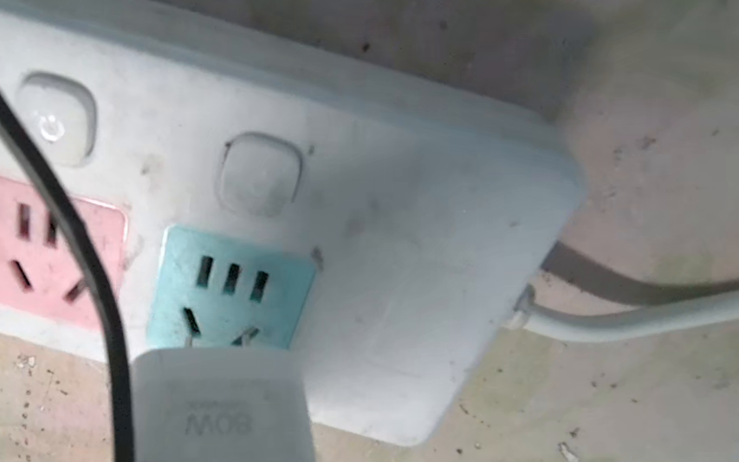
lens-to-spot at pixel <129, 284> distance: 0.127 metres
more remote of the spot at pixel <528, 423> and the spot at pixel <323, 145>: The spot at pixel <528, 423>
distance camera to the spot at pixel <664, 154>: 0.160 metres
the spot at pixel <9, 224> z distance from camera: 0.117 metres
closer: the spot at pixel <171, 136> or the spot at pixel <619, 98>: The spot at pixel <171, 136>
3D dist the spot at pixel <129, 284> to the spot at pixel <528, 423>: 0.134 metres
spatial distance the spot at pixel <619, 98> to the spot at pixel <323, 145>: 0.071 metres
